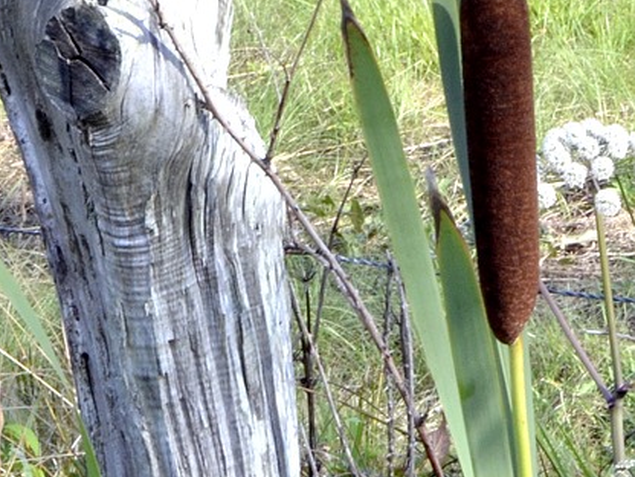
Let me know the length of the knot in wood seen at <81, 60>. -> Roughly 0.09m at its longest.
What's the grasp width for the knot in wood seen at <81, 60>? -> Just about 0.06m.
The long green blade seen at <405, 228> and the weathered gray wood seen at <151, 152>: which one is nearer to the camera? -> Should be the long green blade.
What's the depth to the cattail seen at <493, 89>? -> Roughly 1.14m.
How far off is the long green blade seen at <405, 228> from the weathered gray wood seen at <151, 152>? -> That's roughly 0.71m.
